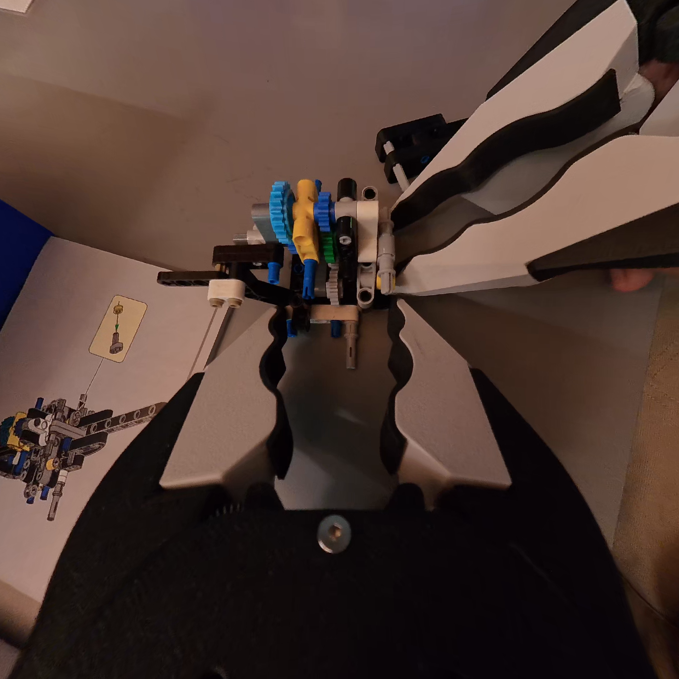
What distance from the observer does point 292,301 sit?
13.9 cm

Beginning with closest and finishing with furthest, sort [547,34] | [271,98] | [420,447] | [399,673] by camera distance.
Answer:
[399,673]
[420,447]
[547,34]
[271,98]

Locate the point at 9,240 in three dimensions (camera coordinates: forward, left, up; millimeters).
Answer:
(158, 183, 55)

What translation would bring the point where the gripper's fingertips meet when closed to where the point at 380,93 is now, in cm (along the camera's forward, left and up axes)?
(3.0, -2.6, 14.3)

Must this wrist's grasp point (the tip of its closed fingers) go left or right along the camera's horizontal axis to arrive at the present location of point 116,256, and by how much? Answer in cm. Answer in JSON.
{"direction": "left", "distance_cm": 13.3}

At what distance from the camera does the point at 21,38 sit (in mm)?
222

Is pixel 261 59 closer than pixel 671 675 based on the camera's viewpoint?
No

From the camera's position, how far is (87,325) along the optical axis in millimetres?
162

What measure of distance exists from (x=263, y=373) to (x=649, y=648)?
0.823ft

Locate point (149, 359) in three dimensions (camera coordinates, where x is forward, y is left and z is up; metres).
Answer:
(0.155, 0.103, -0.011)

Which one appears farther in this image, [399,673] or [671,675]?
[671,675]

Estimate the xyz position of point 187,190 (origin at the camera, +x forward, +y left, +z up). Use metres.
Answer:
(0.179, 0.096, 0.094)

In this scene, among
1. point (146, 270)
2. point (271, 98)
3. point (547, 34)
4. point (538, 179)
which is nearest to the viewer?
point (547, 34)

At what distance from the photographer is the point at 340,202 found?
0.106 meters

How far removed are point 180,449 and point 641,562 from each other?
255mm

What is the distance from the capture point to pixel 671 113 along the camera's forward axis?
0.076 metres

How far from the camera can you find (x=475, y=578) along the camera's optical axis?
0.045 m

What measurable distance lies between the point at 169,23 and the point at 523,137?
27.3 cm

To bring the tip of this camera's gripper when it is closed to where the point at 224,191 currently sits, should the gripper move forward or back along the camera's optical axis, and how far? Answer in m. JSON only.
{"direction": "forward", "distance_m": 0.024}

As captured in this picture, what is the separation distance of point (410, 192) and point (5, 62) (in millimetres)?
335

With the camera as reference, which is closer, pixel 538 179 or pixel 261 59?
pixel 538 179

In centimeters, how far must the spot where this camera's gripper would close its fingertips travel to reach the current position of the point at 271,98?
15.7

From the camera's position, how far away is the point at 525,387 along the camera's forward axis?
0.452 ft

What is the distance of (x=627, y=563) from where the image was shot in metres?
0.169

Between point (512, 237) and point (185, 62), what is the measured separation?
0.257 meters

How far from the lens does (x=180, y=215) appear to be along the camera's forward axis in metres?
0.176

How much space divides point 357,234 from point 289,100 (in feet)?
0.474
